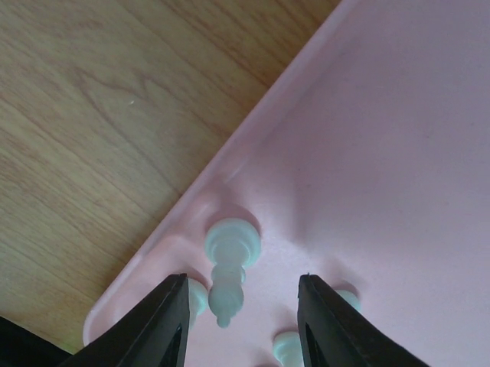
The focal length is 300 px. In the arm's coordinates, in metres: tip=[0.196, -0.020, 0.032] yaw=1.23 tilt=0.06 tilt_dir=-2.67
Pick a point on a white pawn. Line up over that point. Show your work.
White pawn: pixel (232, 246)
Spot straight below the gripper: (244, 292)
Offset right in the image ≈ -0.004 m
Offset up in the image ≈ 0.011 m
Image right, in the arm's axes = (cos(yaw), sin(yaw)) = (cos(1.23), sin(1.23)) = (0.334, 0.942)
Image up, in the arm's axes = (-sin(yaw), cos(yaw)) = (-0.942, 0.334)
Move = offset right × image right + offset up × image up = -0.004 × (0.334, 0.942) + 0.011 × (-0.942, 0.334) = (-0.012, 0.000) m
Target = tip + move = (0.196, -0.020) + (-0.012, 0.000) = (0.184, -0.020) m
Distance to move = √((-0.012)² + 0.000²) = 0.012 m
Lined up before the move (within 0.02 m)? 0.012 < 0.02, so yes
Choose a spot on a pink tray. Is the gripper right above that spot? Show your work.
Pink tray: pixel (356, 166)
Spot straight below the gripper: (244, 292)
Offset right in the image ≈ 0.035 m
Offset up in the image ≈ 0.037 m
Image right, in the arm's axes = (cos(yaw), sin(yaw)) = (cos(1.23), sin(1.23)) = (0.334, 0.942)
Image up, in the arm's axes = (-sin(yaw), cos(yaw)) = (-0.942, 0.334)
Move = offset right × image right + offset up × image up = 0.035 × (0.334, 0.942) + 0.037 × (-0.942, 0.334) = (-0.023, 0.045) m
Target = tip + move = (0.196, -0.020) + (-0.023, 0.045) = (0.173, 0.025) m
Distance to move = √((-0.023)² + 0.045²) = 0.051 m
Lined up (within 0.02 m)? 0.051 ≥ 0.02, so no
